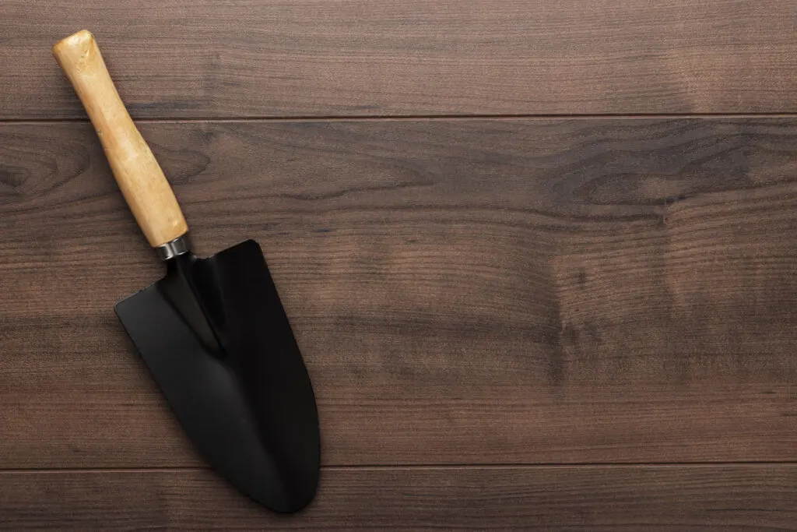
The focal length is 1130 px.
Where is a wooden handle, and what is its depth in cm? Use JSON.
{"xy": [121, 141], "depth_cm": 61.5}
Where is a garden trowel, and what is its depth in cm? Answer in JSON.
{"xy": [208, 322], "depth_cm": 63.4}
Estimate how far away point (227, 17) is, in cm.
64.6
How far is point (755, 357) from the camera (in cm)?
64.9
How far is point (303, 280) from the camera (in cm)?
64.6
